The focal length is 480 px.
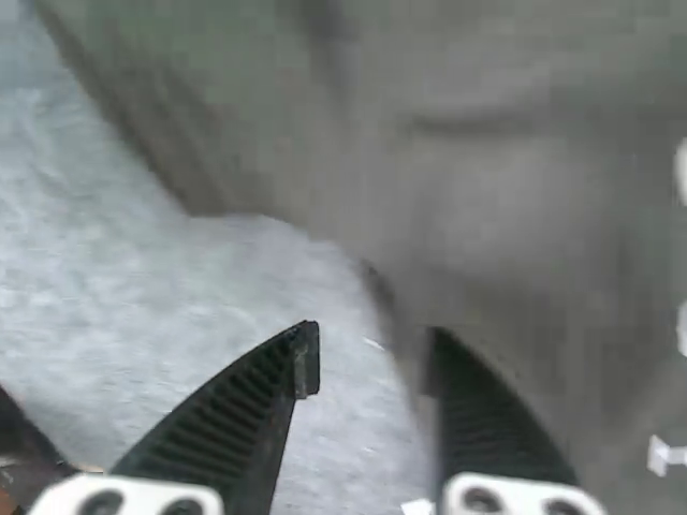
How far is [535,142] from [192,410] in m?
0.113

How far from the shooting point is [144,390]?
191mm

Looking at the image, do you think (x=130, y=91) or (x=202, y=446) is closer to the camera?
(x=202, y=446)

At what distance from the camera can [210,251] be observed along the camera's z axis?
15.9cm

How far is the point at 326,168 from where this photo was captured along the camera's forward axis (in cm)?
14.5

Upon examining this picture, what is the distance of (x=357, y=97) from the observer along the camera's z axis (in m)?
0.135

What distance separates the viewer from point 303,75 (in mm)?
133

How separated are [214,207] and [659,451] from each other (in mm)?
196

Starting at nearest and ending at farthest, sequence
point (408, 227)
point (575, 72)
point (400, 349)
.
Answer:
1. point (575, 72)
2. point (408, 227)
3. point (400, 349)

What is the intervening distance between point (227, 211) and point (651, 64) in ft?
0.416

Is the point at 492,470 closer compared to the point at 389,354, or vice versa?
the point at 492,470

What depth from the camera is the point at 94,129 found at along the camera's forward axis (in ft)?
0.466

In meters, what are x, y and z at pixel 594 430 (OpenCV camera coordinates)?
(0.090, 0.065, 0.183)

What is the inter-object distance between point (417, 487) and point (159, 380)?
0.119 m

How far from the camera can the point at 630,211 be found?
14.8 centimetres

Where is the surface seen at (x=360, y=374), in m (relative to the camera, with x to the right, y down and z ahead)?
(0.002, 0.044, 0.183)

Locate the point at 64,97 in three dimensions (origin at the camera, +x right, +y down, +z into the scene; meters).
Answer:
(-0.082, -0.046, 0.138)

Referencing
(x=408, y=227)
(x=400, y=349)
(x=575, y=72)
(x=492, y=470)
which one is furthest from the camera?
(x=400, y=349)

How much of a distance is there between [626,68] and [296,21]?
3.48 inches

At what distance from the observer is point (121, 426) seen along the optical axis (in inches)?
7.97

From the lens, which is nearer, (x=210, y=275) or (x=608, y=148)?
(x=608, y=148)

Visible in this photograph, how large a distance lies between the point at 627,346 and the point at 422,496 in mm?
111

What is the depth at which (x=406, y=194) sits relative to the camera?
0.485 feet
